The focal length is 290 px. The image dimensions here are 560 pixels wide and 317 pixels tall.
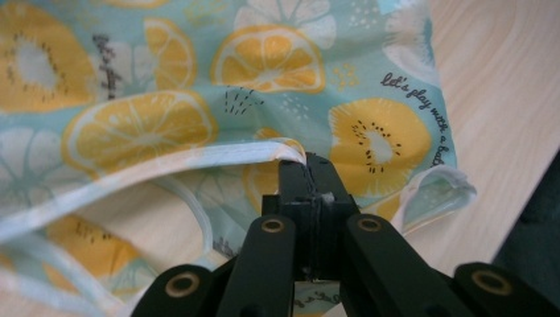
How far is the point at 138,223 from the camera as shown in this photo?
10.9cm

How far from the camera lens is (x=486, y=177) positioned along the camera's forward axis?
0.14 m

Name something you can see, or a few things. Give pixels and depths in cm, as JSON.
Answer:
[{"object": "fruit-print cloth", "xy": [197, 99], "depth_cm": 12.9}]

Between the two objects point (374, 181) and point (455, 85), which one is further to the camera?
point (455, 85)

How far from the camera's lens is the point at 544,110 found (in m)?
0.15

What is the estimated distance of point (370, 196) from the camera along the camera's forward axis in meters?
0.12

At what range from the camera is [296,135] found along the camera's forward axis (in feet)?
0.42

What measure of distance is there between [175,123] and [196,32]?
2.15 inches

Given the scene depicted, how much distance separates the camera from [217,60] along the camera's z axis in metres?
0.14

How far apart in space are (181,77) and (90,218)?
7.6 cm

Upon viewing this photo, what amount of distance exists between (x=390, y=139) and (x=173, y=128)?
92 mm

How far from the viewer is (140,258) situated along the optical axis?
0.340 ft

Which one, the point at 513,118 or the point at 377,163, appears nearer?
the point at 377,163

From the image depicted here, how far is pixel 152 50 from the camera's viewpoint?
0.465 ft

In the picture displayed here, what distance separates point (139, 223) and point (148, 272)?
0.02m

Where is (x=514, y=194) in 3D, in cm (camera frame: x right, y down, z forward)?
(11.2, 1.7, 13.6)

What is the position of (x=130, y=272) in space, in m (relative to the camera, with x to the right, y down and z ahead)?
(-0.053, 0.040, 0.101)
